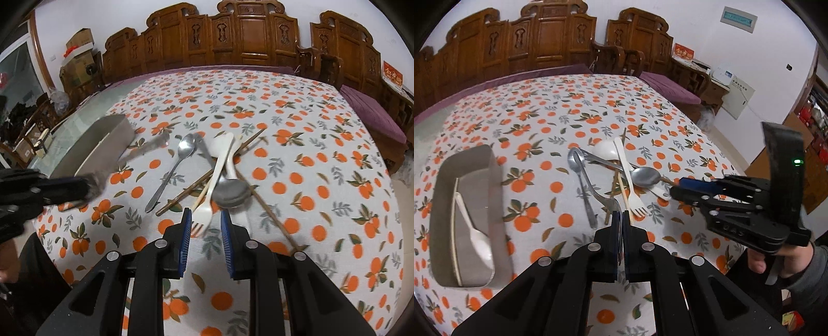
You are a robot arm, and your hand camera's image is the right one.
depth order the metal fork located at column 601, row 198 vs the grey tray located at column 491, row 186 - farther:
the metal fork
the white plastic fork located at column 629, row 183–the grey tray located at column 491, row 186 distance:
8.2 in
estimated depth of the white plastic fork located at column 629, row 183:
10.0 in
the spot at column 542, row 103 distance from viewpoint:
14.6 in
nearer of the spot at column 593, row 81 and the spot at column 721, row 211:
the spot at column 721, row 211
